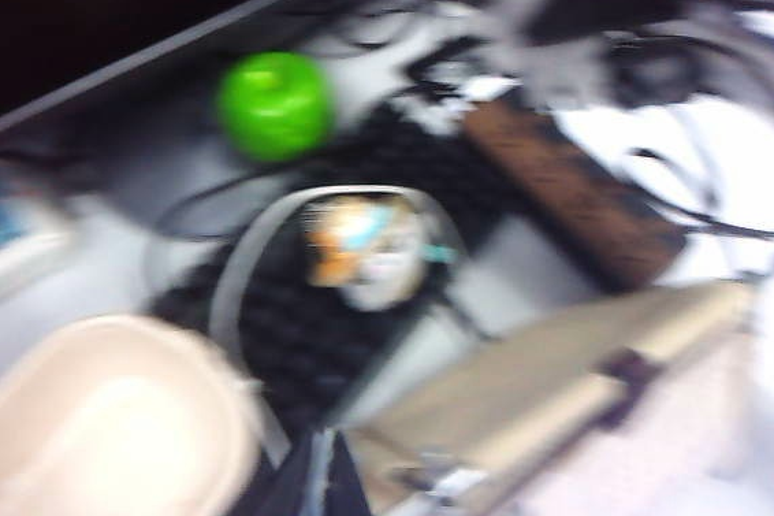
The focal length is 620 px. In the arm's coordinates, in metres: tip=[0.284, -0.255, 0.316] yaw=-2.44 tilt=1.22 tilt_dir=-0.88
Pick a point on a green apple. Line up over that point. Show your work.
Green apple: pixel (275, 104)
Spot straight below the gripper: below the picture
Gap right in the picture ≈ -0.062 m
Gap up in the picture ≈ 0.295 m
Picture right, in the arm's axes = (cos(yaw), sin(yaw)) = (cos(-2.44), sin(-2.44)) = (-0.764, -0.645)
Picture up, in the arm's axes = (-sin(yaw), cos(yaw)) = (0.645, -0.764)
Move = gap right × picture right + gap up × picture up = -0.062 × (-0.764, -0.645) + 0.295 × (0.645, -0.764) = (0.238, -0.185) m
Target = tip + move = (0.284, -0.255) + (0.238, -0.185) = (0.522, -0.440) m
Length of the move = √(0.238² + (-0.185)²) = 0.301 m
Lined up to begin with (within 0.02 m)? 0.301 ≥ 0.02, so no
